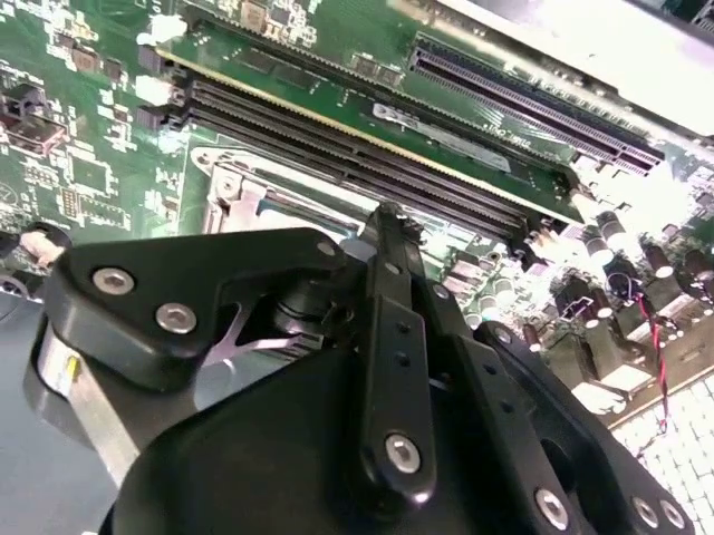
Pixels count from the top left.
For this image, is the camera closer to the surface at (580, 376) or not, when compared with the surface at (324, 104)?
=> no
distance from camera to the surface at (579, 129)? Tell me briefly.
=> I'd say 13.8 cm.
Tell me how far into the scene the surface at (413, 103) sits, measured from the camera. Tell me briefly.
=> 14.7 cm or so.
how far is the surface at (580, 376) from the surface at (666, 157) in real life
Tell me briefly.
=> Close to 9.9 cm.
Please report the distance between the lens and the surface at (537, 94). Tell me briefly.
=> The depth is 14.0 cm.
Find the depth of the surface at (539, 250). Tell me briefly.
=> 16.6 cm.
the depth at the surface at (666, 157)? Tell me briefly.
=> Depth: 15.2 cm.
Based on this photo, what's the distance between the surface at (539, 250) and the surface at (579, 129)? Tell me briefly.
=> approx 4.6 cm
